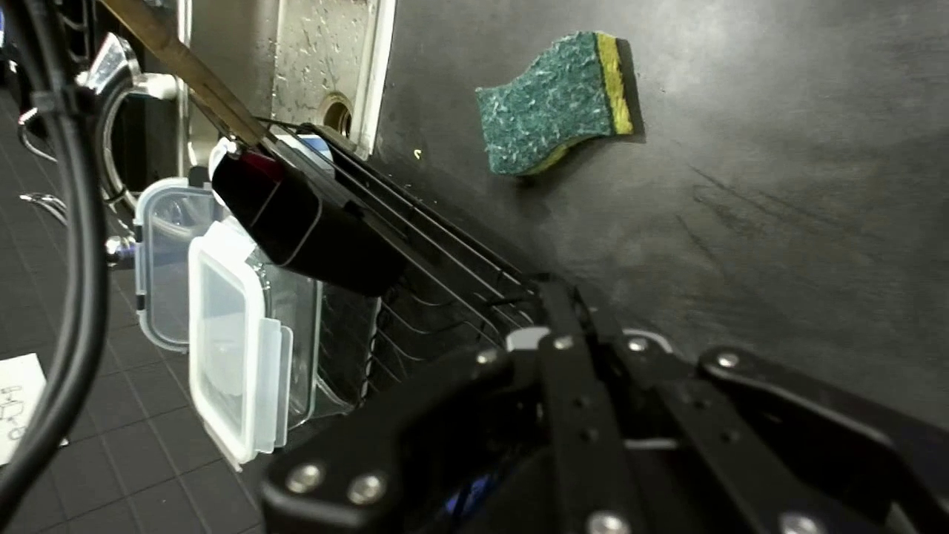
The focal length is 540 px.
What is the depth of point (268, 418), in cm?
43.7
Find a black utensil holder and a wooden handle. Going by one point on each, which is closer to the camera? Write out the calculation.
Black utensil holder: at (356, 255), depth: about 37.8 cm
Wooden handle: at (193, 74), depth: about 28.7 cm
Compare the depths: 28.7 < 37.8
Closer: wooden handle
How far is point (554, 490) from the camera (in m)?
0.081
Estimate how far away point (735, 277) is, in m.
0.329
